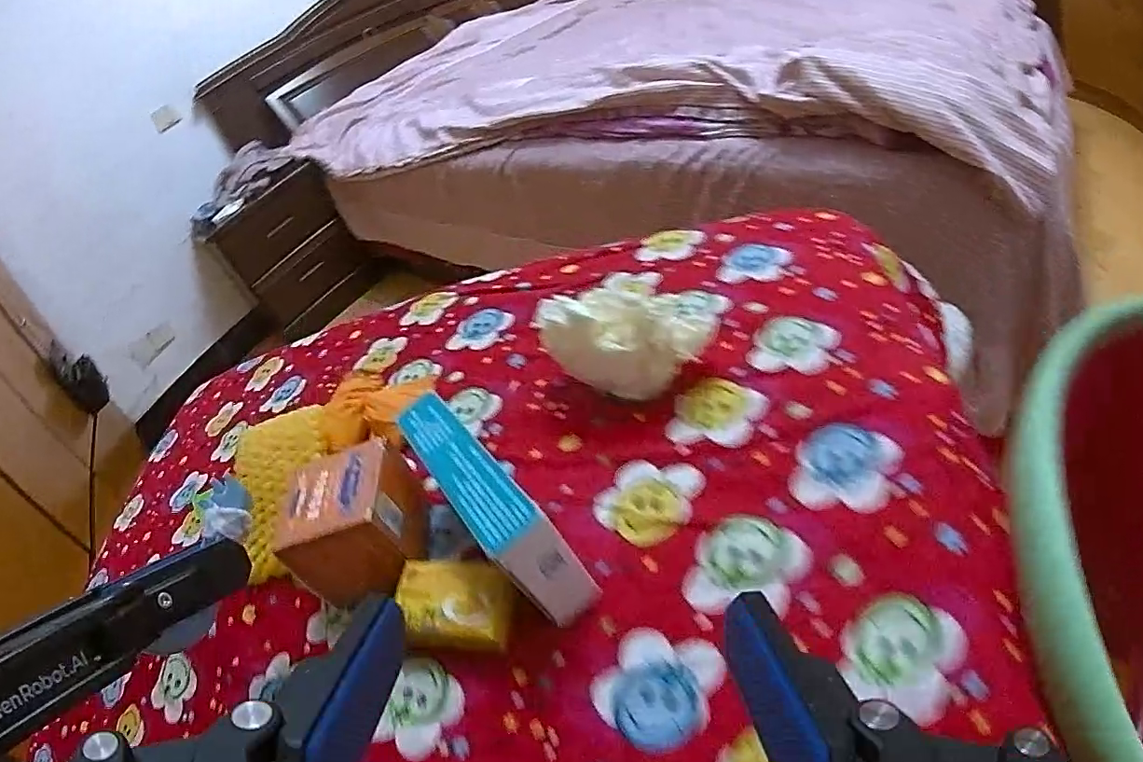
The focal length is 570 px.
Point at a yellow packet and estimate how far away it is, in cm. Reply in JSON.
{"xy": [458, 604], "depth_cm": 18.7}
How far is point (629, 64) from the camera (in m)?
0.80
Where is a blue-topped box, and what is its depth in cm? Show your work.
Location: (495, 506)
Edges: (469, 532), (520, 488)
Span in the image = sqrt((520 - 469)^2 + (532 - 488)^2) = 67 px
True span: about 2.0 cm
Depth = focal length * true span / span in the image = 570 * 2.0 / 67 = 17.0 cm
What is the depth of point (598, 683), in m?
0.17
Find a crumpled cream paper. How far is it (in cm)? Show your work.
Location: (616, 339)
Edges: (541, 336), (701, 353)
Span in the image = sqrt((701 - 541)^2 + (353 - 336)^2) = 161 px
True span: about 6.7 cm
Depth = focal length * true span / span in the image = 570 * 6.7 / 161 = 23.7 cm
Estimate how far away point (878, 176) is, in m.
0.53
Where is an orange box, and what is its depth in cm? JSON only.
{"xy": [341, 516], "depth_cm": 19.6}
